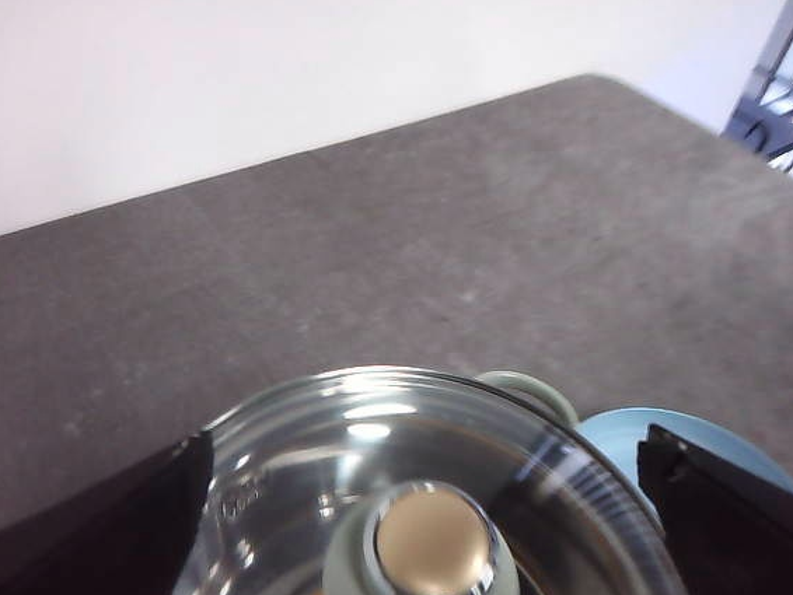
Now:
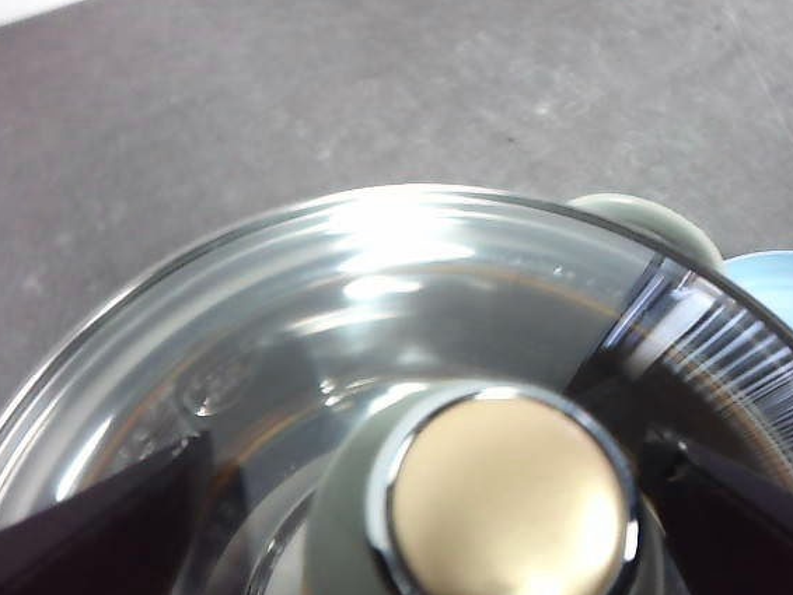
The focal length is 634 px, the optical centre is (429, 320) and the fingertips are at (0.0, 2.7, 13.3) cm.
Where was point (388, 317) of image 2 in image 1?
[364, 451]
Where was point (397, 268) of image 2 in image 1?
[369, 418]
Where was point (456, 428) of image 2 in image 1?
[409, 503]
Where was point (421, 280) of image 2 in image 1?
[386, 427]
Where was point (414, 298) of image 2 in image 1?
[380, 439]
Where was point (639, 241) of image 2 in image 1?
[517, 405]
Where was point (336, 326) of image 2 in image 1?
[329, 456]
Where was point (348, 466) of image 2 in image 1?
[349, 530]
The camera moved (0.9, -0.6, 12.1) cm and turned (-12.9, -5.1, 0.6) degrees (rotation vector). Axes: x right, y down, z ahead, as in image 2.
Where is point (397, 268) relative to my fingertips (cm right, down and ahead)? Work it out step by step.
Same point in image 1: (369, 418)
Lens distortion: small, but there's too little parallax to triangulate reliably
Depth by eye: about 20.1 cm
Right of the camera = (x - centre x) * depth / focal length = (397 - 429) * 20.1 / 634 = -1.0 cm
Down from the camera = (y - centre y) * depth / focal length = (268 - 320) * 20.1 / 634 = -1.6 cm
Offset = (right, down, depth) - fingertips = (-1.0, -1.6, 20.1) - (0.0, 2.7, 13.3) = (-1.0, -4.3, 6.8) cm
If I closed now, would that point be between the fingertips? no
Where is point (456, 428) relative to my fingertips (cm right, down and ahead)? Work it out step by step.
Same point in image 1: (409, 503)
Lens distortion: small
Without the rotation = (409, 503) rotated by (12.9, 5.1, -0.6) degrees = (467, 355)
Disparity in y = 355 - 428 = -73 px
Pixels from centre = 355 - 320 = 35 px
Depth = (focal length * move down - pixels from centre * move ahead) / disparity = (634 * (-0.6) - 35 * 12.1) / (-73) = (-380.4 - 423.5) / (-73) = -803.9 / (-73) = 11.0 cm
Right of the camera = (x - centre x) * depth / focal length = (456 - 429) * 11.0 / 634 = 0.5 cm
Down from the camera = (y - centre y) * depth / focal length = (428 - 320) * 11.0 / 634 = 1.9 cm
Offset = (right, down, depth) - fingertips = (0.5, 1.9, 11.0) - (0.0, 2.7, 13.3) = (0.5, -0.8, -2.3) cm
If I closed now, would that point be between the fingertips? maybe
